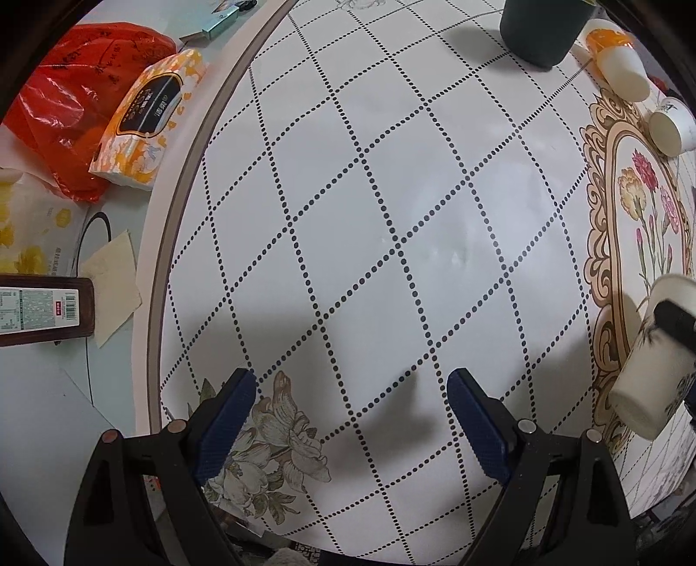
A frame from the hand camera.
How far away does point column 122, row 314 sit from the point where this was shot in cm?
21.1 centimeters
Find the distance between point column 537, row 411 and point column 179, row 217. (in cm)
34.2 centimeters
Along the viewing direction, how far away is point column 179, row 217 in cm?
20.2 centimeters
